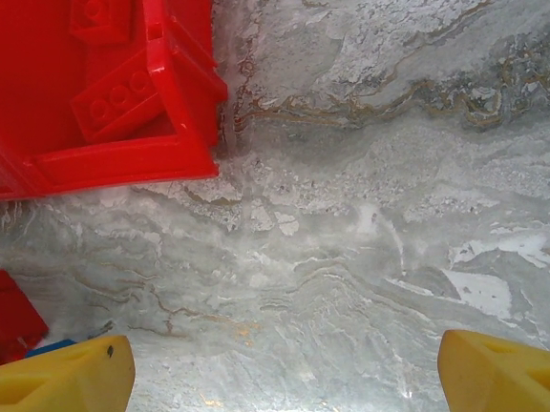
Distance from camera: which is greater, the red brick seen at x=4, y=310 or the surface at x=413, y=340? The red brick seen at x=4, y=310.
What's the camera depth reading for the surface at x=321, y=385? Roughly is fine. 21 cm.
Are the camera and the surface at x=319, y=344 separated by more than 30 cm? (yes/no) No.
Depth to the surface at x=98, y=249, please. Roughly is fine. 26 cm.
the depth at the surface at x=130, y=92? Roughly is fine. 23 cm.
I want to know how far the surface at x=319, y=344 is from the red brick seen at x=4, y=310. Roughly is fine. 21 cm.
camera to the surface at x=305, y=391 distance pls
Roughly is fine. 21 cm.
